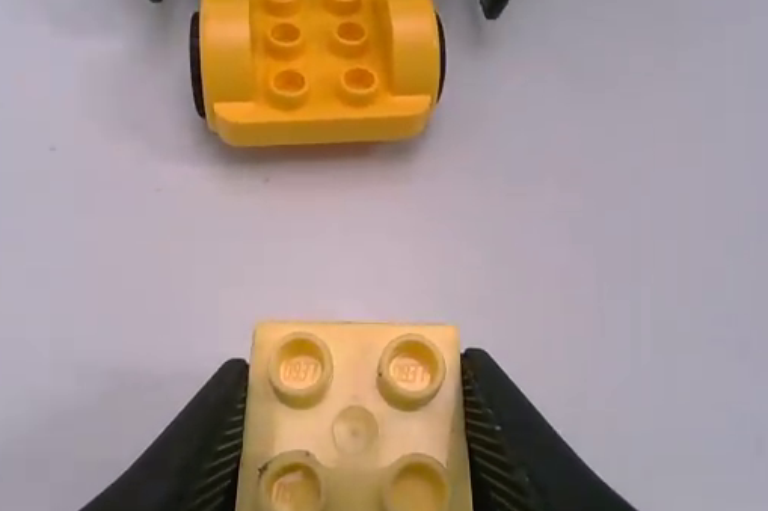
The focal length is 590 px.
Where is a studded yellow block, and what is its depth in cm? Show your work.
Position in the image: (355, 443)
Edge pixels: (246, 426), (462, 426)
Apparent size = 462 - 246 = 216 px
Actual size ≈ 3.0 cm
Distance = focal length * actual size / apparent size = 590 * 3.0 / 216 = 8.2 cm
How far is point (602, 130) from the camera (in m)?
0.168
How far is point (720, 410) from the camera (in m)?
0.126
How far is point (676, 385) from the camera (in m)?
0.129
